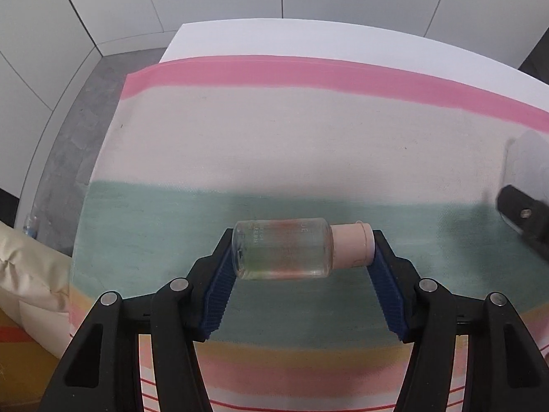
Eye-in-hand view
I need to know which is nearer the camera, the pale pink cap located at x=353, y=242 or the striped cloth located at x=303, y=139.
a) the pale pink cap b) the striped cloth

a

